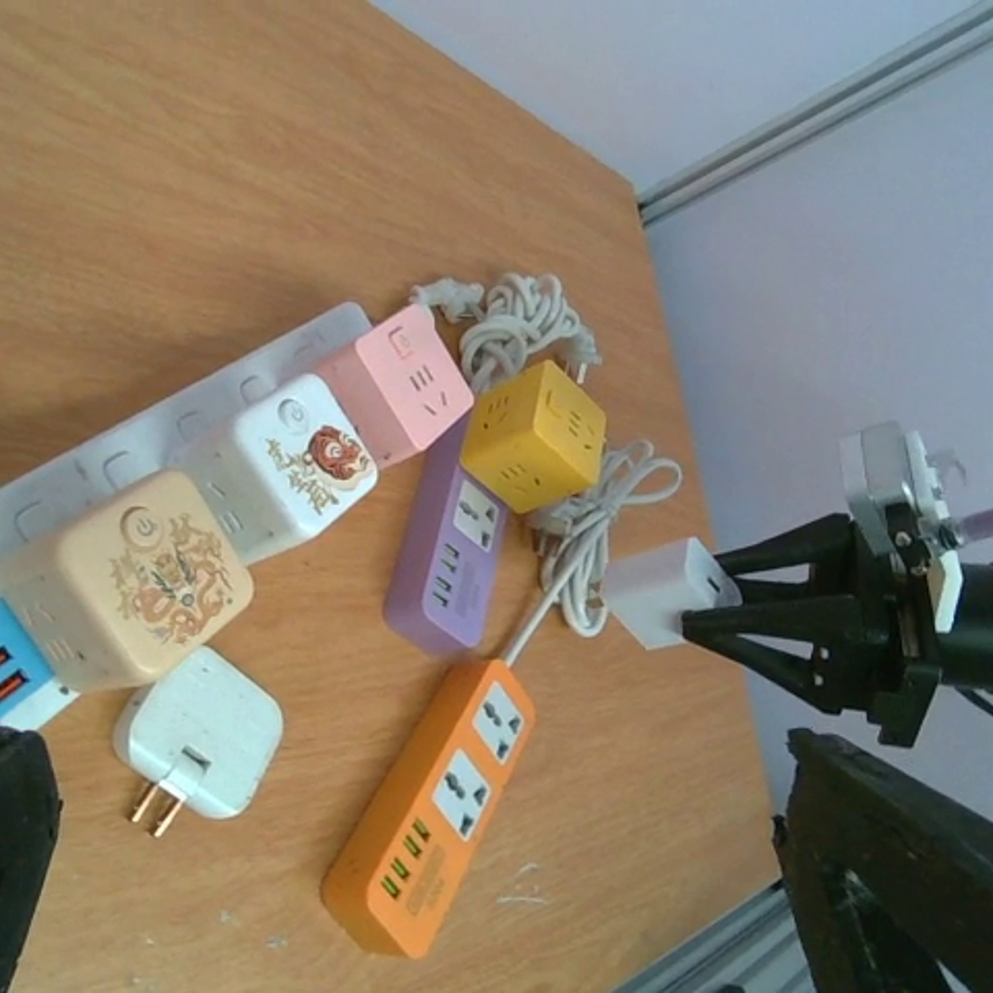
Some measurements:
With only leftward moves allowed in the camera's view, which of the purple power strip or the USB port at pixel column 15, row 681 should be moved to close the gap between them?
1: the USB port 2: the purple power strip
2
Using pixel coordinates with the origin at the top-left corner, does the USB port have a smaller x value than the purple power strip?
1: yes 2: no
1
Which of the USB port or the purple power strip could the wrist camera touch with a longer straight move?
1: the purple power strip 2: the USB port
1
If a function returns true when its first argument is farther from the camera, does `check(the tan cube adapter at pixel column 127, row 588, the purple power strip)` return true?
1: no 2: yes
1
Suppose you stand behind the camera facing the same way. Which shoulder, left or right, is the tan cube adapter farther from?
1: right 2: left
1
